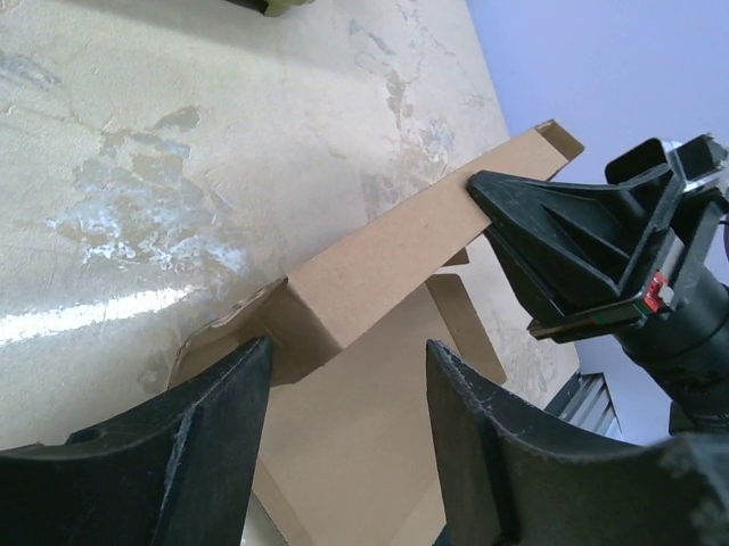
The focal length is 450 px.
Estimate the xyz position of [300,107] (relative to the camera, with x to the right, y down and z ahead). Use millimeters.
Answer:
(-56, -133, 347)

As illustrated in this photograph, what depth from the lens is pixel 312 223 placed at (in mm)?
327

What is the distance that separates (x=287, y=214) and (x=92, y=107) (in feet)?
0.42

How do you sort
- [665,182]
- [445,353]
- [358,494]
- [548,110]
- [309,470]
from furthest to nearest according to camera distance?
1. [548,110]
2. [358,494]
3. [309,470]
4. [665,182]
5. [445,353]

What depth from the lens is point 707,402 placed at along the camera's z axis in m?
0.23

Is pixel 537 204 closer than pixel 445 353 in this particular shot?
No

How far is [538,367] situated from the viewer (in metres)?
0.55

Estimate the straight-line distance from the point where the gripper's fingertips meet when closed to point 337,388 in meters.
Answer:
0.16

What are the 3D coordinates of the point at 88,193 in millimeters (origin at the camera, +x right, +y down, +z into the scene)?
(-140, -41, 218)

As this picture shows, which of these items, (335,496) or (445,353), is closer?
(445,353)

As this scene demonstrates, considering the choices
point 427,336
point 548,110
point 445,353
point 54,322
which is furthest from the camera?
point 548,110

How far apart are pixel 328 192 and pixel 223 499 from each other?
0.896 ft

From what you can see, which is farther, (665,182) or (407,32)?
(407,32)

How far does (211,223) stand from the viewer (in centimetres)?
26.5

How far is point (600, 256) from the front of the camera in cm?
20.6

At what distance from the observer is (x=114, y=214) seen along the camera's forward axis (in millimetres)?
224

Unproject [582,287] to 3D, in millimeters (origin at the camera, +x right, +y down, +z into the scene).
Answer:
(94, 5, 198)

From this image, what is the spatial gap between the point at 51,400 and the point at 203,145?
0.16 metres

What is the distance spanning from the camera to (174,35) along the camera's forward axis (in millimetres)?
277

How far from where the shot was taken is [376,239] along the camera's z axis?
163 mm

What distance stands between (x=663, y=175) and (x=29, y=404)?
0.32 m

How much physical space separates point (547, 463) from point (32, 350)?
21.4 centimetres

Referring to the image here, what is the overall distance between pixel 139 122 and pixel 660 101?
647 mm

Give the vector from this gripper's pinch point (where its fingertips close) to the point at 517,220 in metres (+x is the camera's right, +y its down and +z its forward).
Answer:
(0.074, -0.050, 0.051)

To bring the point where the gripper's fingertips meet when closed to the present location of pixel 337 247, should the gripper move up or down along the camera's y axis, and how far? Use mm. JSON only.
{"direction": "up", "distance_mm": 34}

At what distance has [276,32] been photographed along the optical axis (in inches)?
13.68

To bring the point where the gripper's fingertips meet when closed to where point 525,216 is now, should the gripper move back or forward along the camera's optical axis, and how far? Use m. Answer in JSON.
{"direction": "forward", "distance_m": 0.054}
